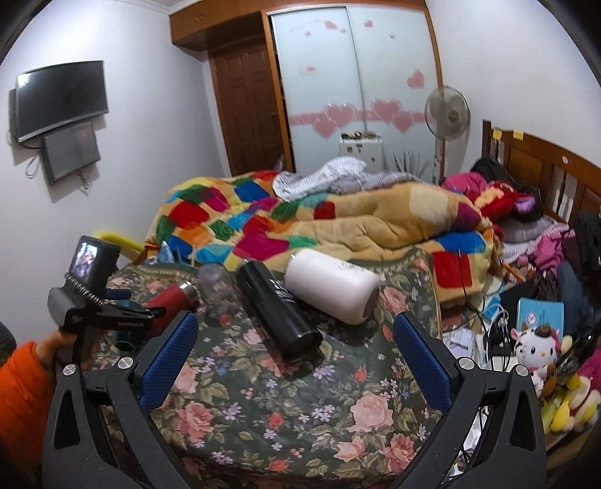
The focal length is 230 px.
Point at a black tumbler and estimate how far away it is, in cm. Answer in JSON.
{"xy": [291, 331], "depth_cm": 27.7}
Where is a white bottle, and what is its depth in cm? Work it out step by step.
Position in the image: (343, 289)
Opposite edges: (320, 310), (342, 260)
Size in the image = √((342 - 320)² + (310 - 260)²) = 55 px
True size ≈ 7.9 cm
Depth = focal length × true size / size in the image = 230 × 7.9 / 55 = 33.0 cm
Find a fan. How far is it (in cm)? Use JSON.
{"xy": [447, 111], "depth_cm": 116.3}
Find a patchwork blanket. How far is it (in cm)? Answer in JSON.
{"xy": [226, 221], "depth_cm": 91.9}
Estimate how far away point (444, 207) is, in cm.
57.4
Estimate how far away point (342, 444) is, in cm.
19.3
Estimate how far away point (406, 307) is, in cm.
37.8
